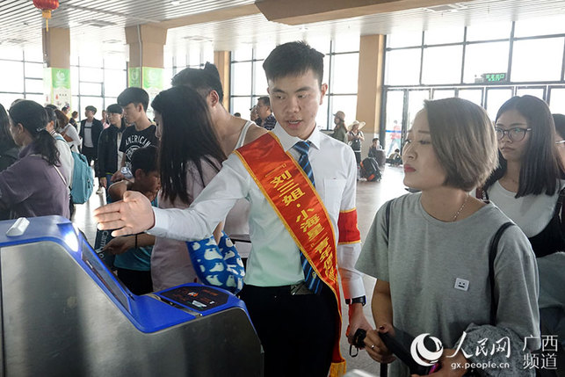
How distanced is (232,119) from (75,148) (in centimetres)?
380

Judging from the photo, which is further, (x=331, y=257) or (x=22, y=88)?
(x=22, y=88)

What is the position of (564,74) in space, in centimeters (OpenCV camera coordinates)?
(609, -247, 996)

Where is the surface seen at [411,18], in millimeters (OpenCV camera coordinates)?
(2861, -3756, 10219)

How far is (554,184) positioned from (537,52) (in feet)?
33.8

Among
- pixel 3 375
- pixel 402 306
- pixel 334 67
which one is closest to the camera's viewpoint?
pixel 3 375

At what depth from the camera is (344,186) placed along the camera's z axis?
1500mm

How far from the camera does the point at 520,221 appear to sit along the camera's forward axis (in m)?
1.77

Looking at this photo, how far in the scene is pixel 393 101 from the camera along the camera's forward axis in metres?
12.9

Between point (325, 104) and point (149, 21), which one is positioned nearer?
point (149, 21)

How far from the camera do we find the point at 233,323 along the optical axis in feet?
3.25

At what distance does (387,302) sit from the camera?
4.25 ft

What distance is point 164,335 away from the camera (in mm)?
880

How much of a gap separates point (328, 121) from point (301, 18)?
6.41 metres

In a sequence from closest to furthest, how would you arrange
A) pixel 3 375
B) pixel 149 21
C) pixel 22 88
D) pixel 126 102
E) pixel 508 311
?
1. pixel 3 375
2. pixel 508 311
3. pixel 126 102
4. pixel 149 21
5. pixel 22 88

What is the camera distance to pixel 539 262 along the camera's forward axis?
1.70 meters

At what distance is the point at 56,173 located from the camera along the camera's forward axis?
2195mm

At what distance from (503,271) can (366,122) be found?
12.2 meters

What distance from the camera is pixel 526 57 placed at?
10.5m

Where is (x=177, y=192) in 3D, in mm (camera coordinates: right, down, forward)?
(-344, 12, 1516)

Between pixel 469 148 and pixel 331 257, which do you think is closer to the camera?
pixel 469 148

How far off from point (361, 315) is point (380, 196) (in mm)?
6471

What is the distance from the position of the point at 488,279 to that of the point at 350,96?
1333 cm
